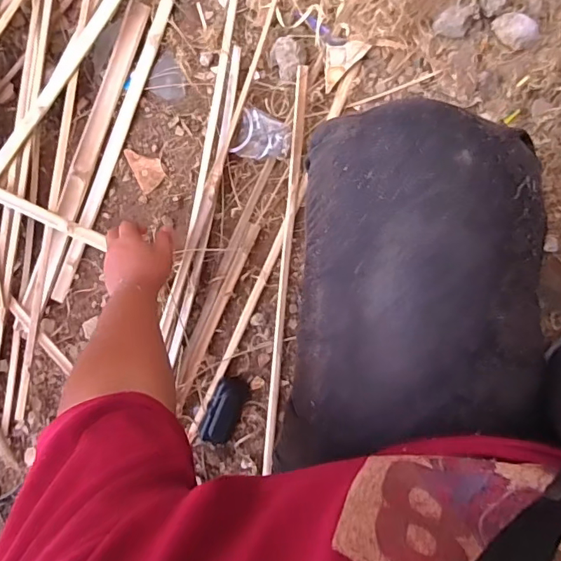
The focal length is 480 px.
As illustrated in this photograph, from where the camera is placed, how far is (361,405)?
0.382 m

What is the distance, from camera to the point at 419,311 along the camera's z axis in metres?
0.340

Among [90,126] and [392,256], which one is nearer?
[392,256]

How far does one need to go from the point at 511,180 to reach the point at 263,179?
0.469 metres

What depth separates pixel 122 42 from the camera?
2.363ft

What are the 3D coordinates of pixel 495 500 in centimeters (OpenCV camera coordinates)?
(12.5, 12.5, 31.1)

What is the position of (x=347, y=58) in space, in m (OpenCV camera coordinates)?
(0.100, -0.333, 0.673)

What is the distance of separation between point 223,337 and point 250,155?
30.2 centimetres

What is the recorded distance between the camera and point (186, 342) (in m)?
0.776

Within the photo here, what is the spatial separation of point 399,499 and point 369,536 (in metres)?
0.040

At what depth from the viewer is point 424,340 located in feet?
1.139

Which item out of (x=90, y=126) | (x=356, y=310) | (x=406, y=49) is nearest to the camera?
(x=356, y=310)

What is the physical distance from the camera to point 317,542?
265mm

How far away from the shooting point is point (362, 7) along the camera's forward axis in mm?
649

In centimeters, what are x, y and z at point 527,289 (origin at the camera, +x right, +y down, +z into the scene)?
(18.1, 0.3, 36.8)

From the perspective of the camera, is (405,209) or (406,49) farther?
(406,49)

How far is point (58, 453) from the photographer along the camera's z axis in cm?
36.1

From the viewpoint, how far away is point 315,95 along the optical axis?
71.1 cm

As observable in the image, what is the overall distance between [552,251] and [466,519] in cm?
55.6

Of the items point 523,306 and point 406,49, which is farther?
point 406,49

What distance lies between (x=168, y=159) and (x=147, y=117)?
79 mm

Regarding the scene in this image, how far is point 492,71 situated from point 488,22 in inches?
2.79

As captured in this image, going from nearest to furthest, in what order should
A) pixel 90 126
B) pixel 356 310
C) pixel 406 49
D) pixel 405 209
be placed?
pixel 405 209 → pixel 356 310 → pixel 406 49 → pixel 90 126
